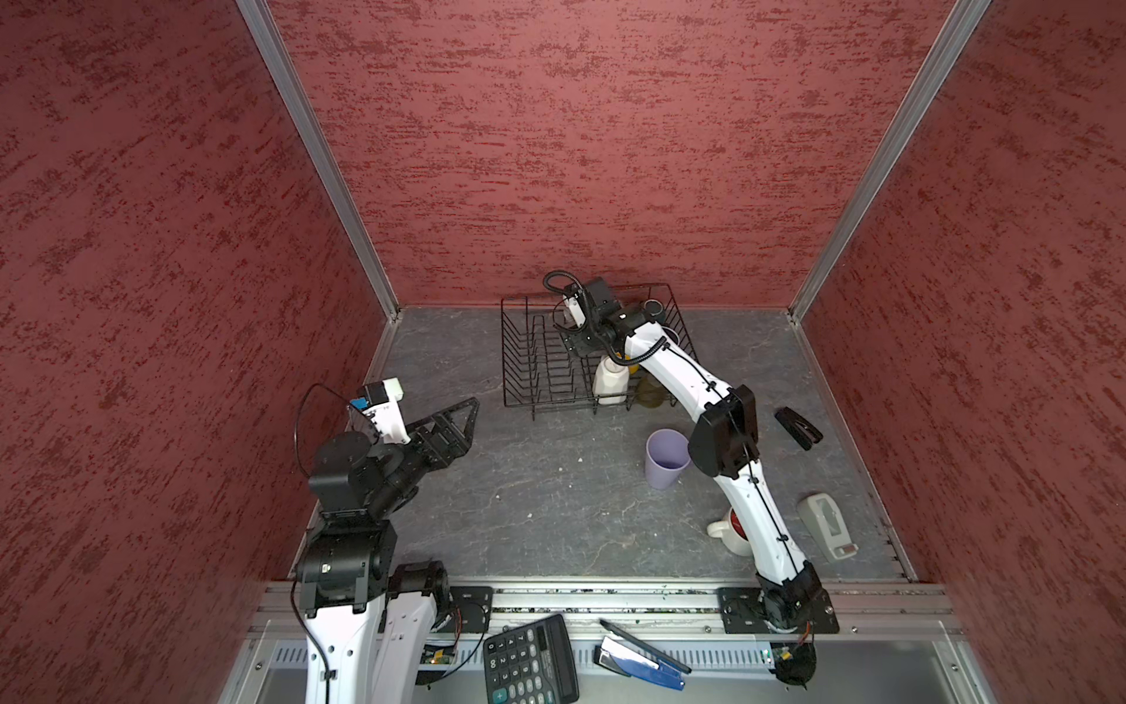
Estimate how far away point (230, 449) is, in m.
0.69
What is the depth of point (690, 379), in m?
0.65
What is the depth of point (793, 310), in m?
1.27
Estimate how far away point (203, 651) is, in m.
0.64
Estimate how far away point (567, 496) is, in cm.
89.1
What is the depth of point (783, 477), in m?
0.92
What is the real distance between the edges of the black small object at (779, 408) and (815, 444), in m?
0.11
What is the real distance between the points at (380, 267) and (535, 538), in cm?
81.2
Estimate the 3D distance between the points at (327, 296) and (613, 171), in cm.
69.9
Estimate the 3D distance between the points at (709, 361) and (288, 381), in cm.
98.3
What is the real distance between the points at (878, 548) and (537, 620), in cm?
67.3
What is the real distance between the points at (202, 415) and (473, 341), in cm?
61.1
